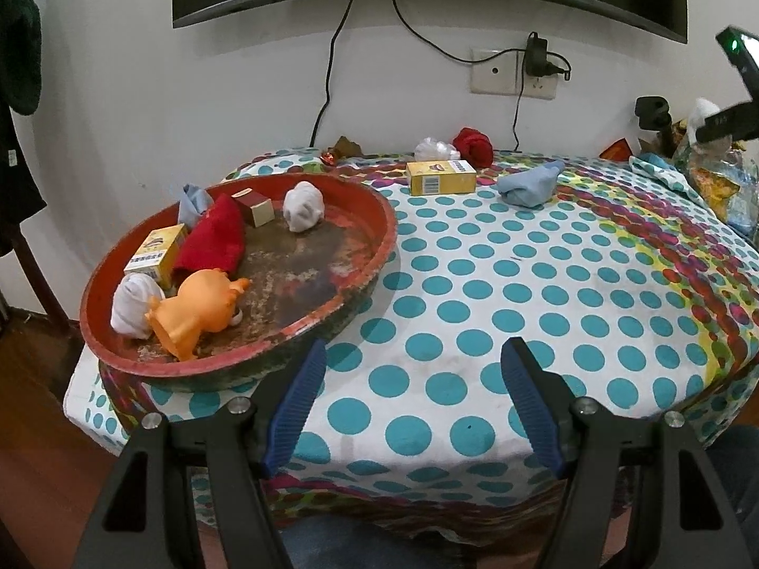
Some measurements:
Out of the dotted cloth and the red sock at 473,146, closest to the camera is the dotted cloth.
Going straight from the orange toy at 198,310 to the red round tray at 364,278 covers 11.9 centimetres.
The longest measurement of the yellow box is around 8.9 centimetres.
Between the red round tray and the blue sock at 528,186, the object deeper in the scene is the blue sock.
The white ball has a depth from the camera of 48.1 centimetres.
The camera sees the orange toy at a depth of 18.4 centimetres.
